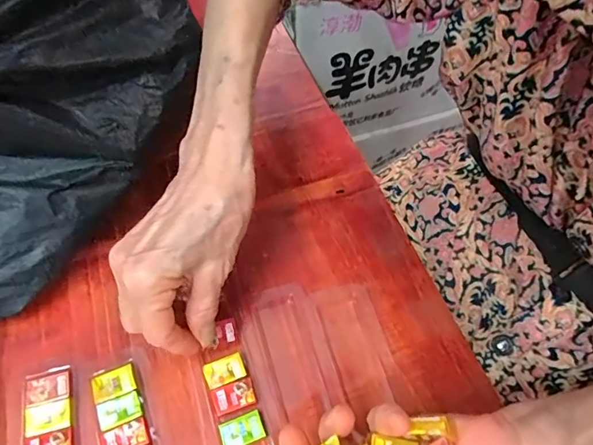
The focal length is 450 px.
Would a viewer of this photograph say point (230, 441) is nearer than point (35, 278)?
Yes

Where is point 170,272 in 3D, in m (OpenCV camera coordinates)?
(-0.067, 0.027, 0.238)

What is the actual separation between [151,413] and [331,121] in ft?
0.943

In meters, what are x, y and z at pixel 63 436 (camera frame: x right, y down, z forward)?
(-0.139, 0.128, 0.267)

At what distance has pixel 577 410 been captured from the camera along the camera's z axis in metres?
0.223

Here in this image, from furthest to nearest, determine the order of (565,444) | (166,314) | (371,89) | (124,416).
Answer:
(371,89)
(124,416)
(166,314)
(565,444)

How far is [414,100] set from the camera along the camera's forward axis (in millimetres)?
898

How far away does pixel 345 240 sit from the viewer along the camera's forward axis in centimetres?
35.3

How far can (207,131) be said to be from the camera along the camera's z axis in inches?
10.30

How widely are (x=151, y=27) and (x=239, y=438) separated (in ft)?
0.981

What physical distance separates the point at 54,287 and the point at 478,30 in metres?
0.330

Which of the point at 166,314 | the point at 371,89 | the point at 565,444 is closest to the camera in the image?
the point at 565,444

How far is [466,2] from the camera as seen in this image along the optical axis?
0.855 ft

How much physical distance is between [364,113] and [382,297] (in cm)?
61.5

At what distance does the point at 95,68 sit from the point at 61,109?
1.43 inches

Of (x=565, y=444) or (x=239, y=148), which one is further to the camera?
(x=239, y=148)

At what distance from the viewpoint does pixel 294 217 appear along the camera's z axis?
363 millimetres

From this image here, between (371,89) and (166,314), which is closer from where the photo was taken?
(166,314)

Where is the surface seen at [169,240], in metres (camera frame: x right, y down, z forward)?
(-0.068, 0.010, 0.238)

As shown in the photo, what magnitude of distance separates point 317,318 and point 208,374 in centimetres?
8.3

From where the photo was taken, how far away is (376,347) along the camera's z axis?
12.11 inches

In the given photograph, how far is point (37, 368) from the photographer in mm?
288

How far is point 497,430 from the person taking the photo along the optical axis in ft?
0.689
